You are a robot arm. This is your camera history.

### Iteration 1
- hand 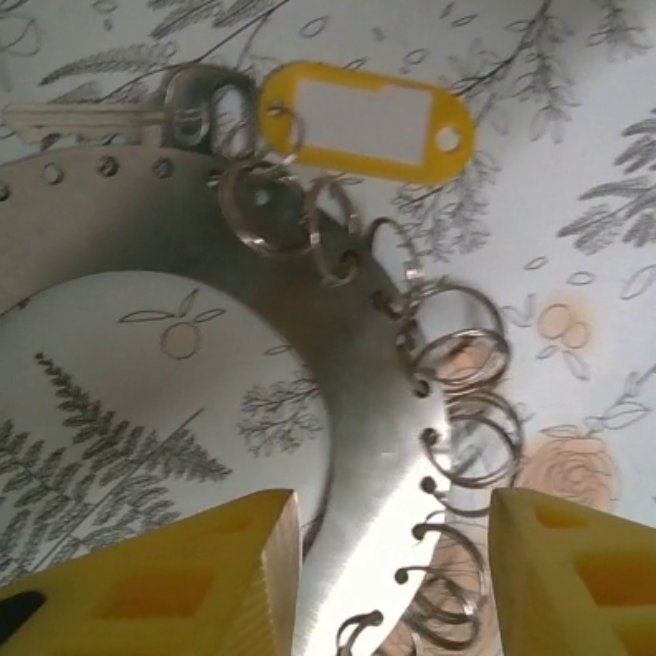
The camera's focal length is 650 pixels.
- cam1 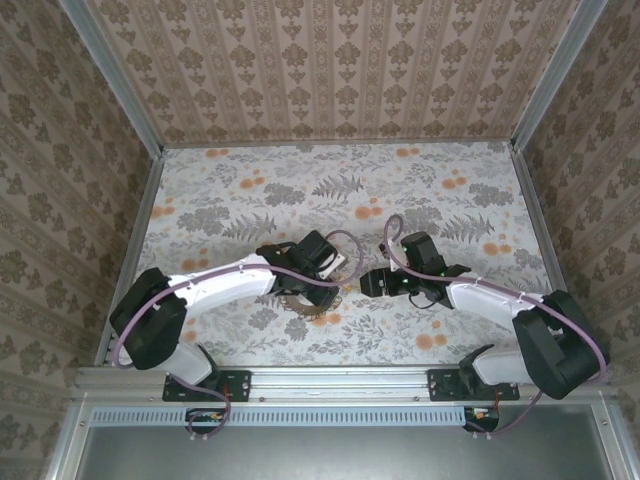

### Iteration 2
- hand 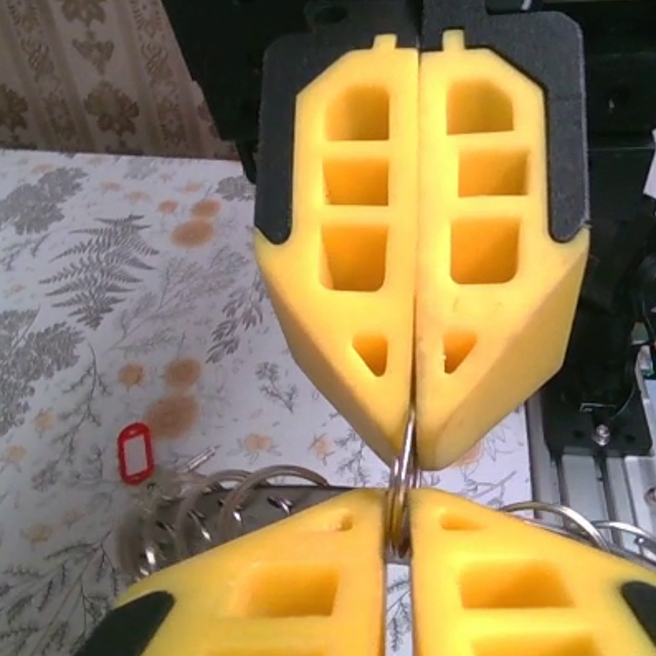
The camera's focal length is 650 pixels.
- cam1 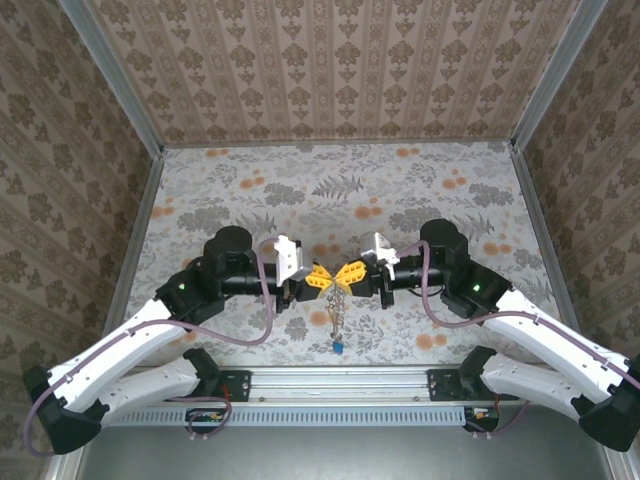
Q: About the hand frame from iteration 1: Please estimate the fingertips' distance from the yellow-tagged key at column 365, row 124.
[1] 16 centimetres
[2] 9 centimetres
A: 2
